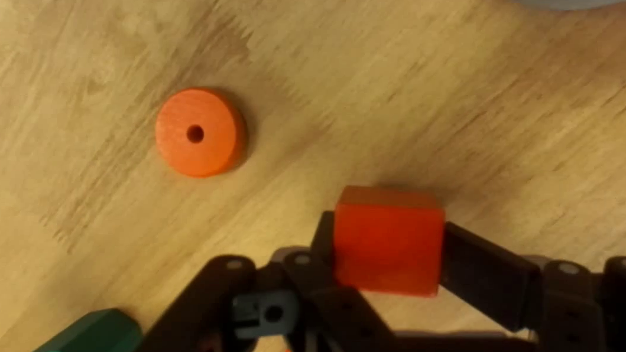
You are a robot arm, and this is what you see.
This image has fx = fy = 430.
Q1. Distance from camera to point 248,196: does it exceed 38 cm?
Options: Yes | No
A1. No

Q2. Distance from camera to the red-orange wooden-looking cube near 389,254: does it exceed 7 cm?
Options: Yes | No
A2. Yes

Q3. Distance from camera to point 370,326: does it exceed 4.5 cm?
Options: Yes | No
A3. Yes

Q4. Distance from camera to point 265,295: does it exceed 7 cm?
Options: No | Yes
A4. Yes

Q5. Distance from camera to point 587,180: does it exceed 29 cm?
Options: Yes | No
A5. No

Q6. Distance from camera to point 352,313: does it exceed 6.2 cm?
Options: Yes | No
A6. Yes

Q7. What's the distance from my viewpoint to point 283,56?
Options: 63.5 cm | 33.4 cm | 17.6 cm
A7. 17.6 cm

